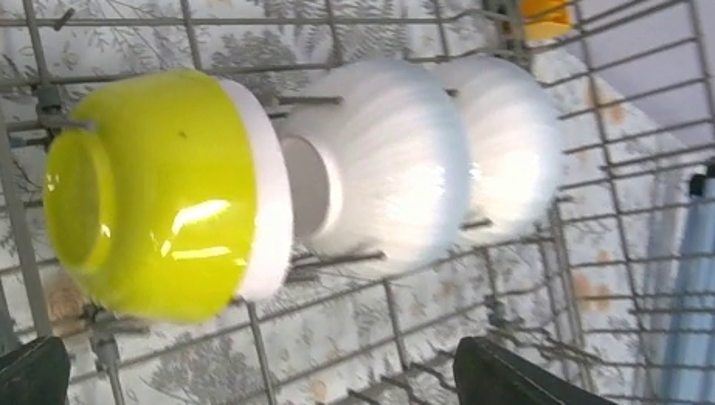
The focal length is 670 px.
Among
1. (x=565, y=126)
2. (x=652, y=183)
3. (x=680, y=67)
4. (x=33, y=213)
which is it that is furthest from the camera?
(x=652, y=183)

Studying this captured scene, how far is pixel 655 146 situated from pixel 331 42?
1.566 feet

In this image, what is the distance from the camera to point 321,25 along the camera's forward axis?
48.5 centimetres

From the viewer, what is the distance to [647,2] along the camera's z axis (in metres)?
0.630

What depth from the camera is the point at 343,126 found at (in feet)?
1.070

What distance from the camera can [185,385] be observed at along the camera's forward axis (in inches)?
14.80

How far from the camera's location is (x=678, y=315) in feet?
2.373

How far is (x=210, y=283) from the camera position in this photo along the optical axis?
25.5 centimetres

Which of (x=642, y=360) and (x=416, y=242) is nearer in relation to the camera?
(x=416, y=242)

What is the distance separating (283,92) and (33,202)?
0.610 feet

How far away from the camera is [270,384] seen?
41.2 centimetres

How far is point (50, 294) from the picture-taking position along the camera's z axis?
33.0 centimetres

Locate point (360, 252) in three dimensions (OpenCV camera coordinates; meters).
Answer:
(0.000, 0.026, 0.341)

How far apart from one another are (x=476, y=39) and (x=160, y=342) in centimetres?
38.8

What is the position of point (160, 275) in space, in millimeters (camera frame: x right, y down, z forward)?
(-75, 28, 244)

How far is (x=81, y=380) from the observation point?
1.092ft

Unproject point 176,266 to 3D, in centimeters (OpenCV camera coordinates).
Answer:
(-6.9, 2.4, 24.5)

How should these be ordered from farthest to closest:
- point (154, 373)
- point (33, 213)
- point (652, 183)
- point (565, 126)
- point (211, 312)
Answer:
1. point (652, 183)
2. point (565, 126)
3. point (154, 373)
4. point (33, 213)
5. point (211, 312)

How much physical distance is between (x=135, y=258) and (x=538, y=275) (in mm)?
462

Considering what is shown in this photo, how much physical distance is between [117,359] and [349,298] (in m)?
0.178

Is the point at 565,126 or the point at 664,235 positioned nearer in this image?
the point at 565,126

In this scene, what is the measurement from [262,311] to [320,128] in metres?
0.145
